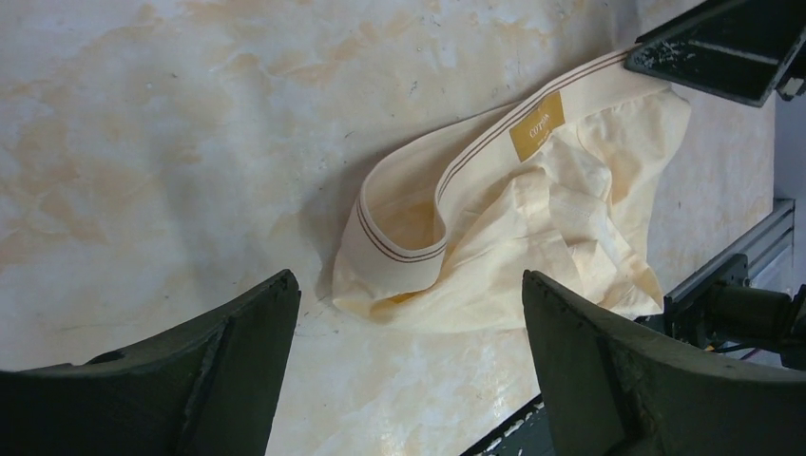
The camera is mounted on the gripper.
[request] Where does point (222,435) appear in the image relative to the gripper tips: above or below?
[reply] In the image, point (222,435) is below the gripper tips.
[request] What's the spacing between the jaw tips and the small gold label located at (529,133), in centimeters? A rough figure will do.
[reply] My estimate: 16 cm.
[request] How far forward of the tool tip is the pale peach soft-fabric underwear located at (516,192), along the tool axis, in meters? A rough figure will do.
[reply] Still 0.10 m.
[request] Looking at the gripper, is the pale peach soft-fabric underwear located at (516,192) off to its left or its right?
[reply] Easy: right.
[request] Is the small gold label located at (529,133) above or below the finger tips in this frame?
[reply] The small gold label located at (529,133) appears above the finger tips in the frame.
